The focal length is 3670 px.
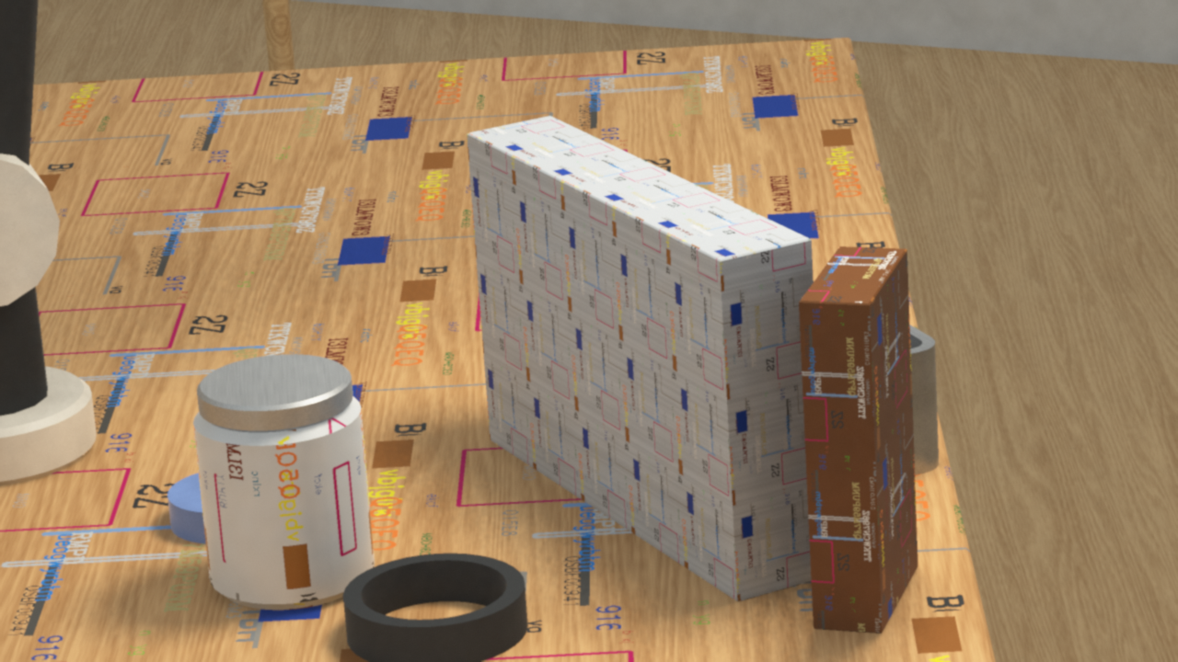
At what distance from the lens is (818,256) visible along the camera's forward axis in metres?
2.445

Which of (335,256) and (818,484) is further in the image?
(335,256)

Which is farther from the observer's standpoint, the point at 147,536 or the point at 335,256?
the point at 335,256

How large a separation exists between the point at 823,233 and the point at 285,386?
648mm

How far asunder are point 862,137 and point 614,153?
2.233ft

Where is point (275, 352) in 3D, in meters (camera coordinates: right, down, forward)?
(-0.199, 0.014, 2.333)

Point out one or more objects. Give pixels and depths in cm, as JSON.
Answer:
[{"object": "box", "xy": [645, 349], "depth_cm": 195.4}]

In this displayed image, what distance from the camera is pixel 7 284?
211.6 cm

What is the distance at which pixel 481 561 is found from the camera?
193.3cm

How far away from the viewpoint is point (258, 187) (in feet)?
8.773

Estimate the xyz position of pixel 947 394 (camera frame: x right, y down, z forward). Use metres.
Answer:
(0.423, 0.075, 4.322)

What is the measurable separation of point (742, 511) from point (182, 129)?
40.71 inches

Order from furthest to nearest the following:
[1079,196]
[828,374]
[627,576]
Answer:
[1079,196]
[627,576]
[828,374]

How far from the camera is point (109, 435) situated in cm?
221.2

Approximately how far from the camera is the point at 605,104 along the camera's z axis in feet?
9.259

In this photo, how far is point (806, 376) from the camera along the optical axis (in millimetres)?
1836

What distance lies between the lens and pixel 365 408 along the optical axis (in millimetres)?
2228

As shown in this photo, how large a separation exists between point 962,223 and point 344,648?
10.185 ft
